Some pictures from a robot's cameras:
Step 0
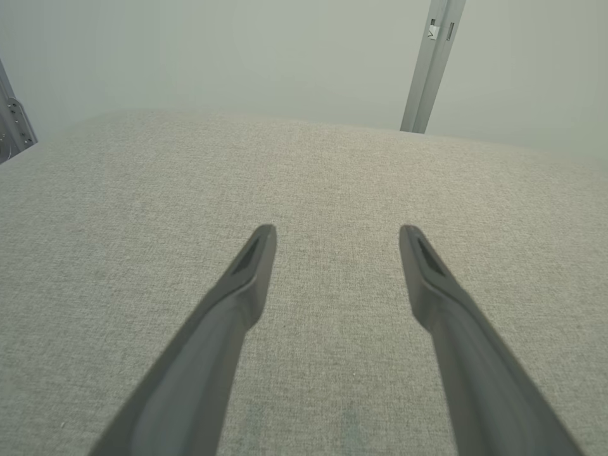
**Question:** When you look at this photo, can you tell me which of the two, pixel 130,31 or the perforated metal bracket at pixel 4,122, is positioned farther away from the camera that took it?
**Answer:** perforated metal bracket at pixel 4,122

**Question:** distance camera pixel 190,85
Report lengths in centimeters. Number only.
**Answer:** 73.2

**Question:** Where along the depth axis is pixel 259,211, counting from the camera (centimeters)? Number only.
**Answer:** 26.5

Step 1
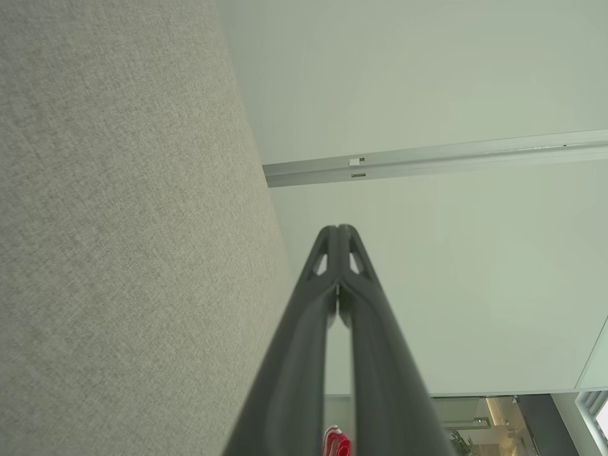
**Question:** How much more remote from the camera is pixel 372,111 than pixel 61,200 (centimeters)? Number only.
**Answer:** 49.7

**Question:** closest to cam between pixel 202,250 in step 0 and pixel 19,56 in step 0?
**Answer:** pixel 202,250 in step 0

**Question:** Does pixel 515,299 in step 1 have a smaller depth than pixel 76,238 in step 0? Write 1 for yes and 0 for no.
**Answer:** 0

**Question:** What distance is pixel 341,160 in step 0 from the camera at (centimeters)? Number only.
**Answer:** 34.3

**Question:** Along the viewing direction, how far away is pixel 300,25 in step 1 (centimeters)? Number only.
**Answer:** 58.4

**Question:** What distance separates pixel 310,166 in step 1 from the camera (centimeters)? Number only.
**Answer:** 75.2

